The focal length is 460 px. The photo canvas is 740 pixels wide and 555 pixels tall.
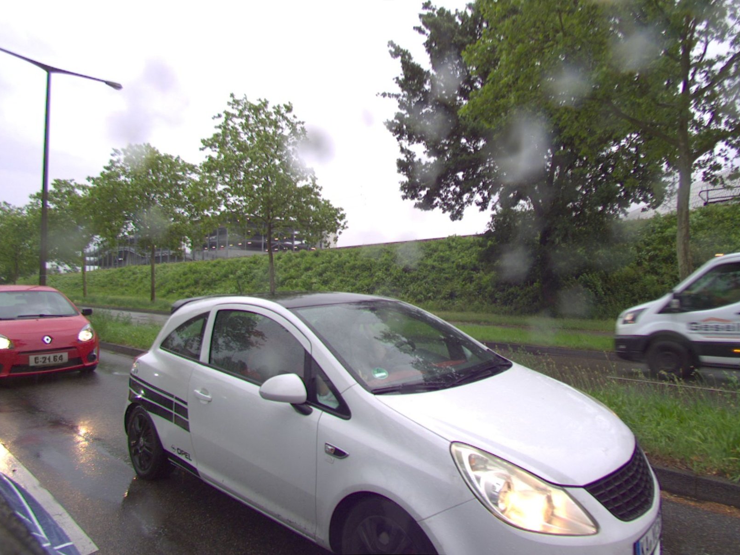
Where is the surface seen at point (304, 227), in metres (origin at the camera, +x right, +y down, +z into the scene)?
(-3.56, -2.67, 25.44)

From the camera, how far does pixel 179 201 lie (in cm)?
3567

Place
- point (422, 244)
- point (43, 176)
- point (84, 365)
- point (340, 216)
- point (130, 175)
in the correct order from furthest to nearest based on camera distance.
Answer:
point (422, 244), point (130, 175), point (340, 216), point (43, 176), point (84, 365)

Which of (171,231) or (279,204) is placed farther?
(171,231)

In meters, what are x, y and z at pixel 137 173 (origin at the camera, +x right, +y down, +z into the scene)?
(-16.25, -7.08, 33.08)

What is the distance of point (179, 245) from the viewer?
35.2 metres

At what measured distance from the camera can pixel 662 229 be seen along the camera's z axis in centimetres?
2618

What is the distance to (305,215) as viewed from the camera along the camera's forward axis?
22227 millimetres

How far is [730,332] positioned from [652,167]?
453 inches

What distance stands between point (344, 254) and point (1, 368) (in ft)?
129

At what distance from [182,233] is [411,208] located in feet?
51.7

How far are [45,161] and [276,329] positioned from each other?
19553mm

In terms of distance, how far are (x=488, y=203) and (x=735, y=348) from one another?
49.4ft

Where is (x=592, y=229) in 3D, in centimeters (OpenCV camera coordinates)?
(984, -208, 1997)

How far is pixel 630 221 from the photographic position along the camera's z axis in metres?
28.6

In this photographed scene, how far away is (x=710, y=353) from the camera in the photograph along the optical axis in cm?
732

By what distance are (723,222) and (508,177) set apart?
1432 centimetres

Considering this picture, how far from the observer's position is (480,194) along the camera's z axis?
70.5 ft

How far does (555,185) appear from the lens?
77.4 feet

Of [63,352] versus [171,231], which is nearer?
[63,352]

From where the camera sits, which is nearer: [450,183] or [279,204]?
[279,204]

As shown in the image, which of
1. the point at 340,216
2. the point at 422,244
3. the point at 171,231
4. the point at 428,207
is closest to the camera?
the point at 340,216

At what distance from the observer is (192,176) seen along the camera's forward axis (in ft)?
115
